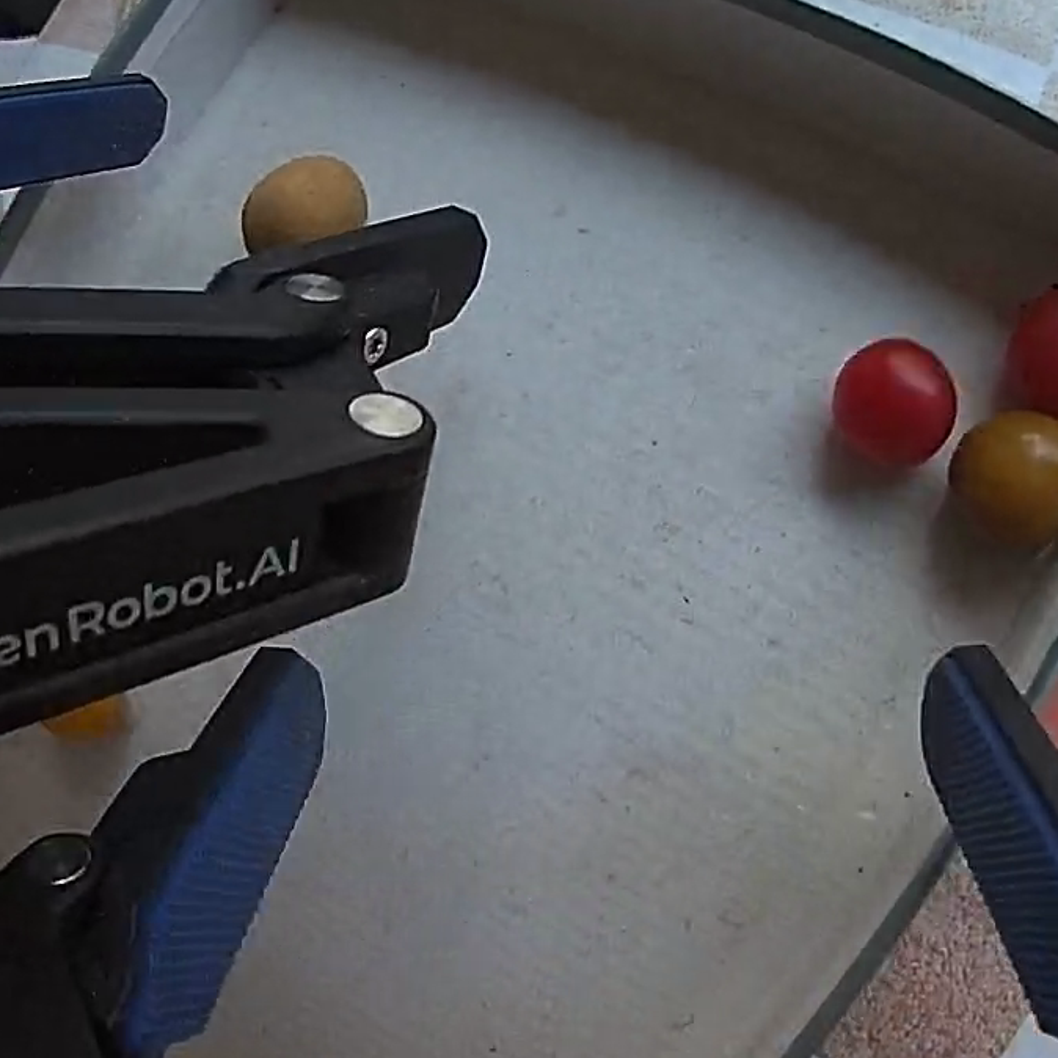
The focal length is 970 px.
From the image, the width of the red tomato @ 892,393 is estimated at 2.0 cm.
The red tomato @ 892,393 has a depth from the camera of 14.9 cm.
